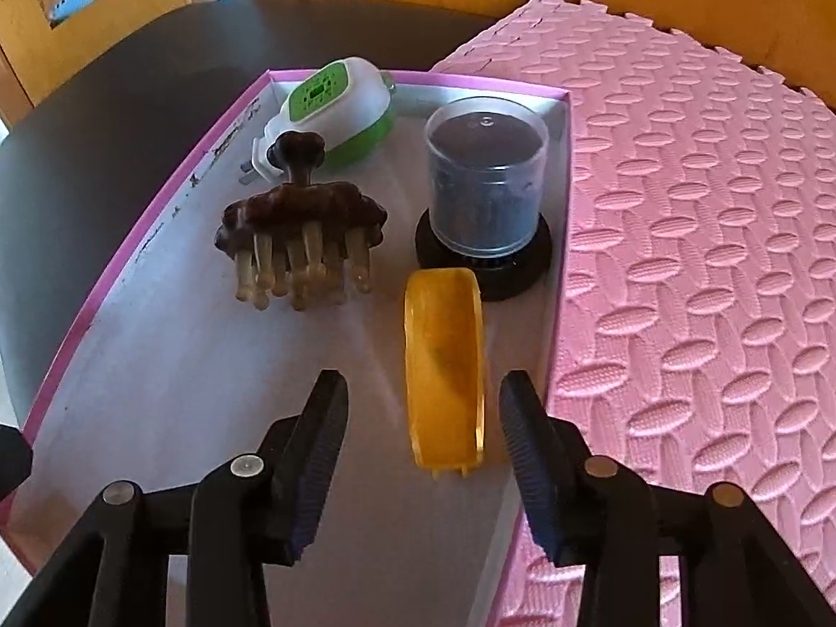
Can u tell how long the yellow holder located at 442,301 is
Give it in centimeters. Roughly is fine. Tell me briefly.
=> Probably 7 cm.
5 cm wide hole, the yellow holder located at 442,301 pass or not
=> yes
